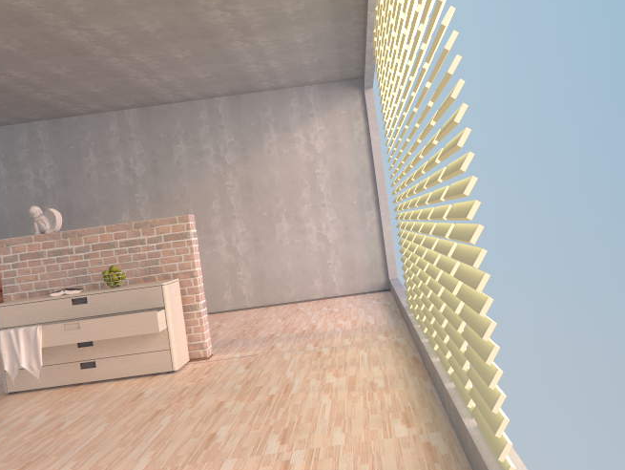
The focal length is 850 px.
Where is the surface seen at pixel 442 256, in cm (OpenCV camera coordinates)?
(51, 9, 333)

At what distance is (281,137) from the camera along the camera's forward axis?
9788mm

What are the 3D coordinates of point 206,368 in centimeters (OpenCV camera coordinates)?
(-71, 90, 577)

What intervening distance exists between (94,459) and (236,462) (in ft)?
2.40

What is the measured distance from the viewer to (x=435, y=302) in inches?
147

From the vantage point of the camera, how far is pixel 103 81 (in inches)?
319

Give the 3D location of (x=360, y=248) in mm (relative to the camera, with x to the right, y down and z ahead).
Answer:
(553, 160, 9764)

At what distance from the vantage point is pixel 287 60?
8170 mm

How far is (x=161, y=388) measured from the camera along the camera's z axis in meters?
5.22

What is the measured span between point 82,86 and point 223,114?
199 cm

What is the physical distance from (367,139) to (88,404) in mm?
5515

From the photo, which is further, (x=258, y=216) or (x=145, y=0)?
(x=258, y=216)

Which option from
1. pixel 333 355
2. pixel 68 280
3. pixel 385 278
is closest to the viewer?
pixel 333 355

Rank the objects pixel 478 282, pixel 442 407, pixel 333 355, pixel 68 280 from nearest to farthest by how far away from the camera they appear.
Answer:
1. pixel 478 282
2. pixel 442 407
3. pixel 333 355
4. pixel 68 280

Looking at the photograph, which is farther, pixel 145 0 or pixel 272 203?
pixel 272 203

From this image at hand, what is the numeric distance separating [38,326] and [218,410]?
5.96 feet

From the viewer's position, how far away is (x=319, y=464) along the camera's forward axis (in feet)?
10.1

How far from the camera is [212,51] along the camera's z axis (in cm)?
736

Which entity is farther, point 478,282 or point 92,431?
point 92,431

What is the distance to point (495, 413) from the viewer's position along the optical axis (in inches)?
87.3

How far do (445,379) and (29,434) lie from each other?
2.19m

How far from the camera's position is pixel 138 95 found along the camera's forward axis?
9042 mm

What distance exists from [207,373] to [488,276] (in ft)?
11.9
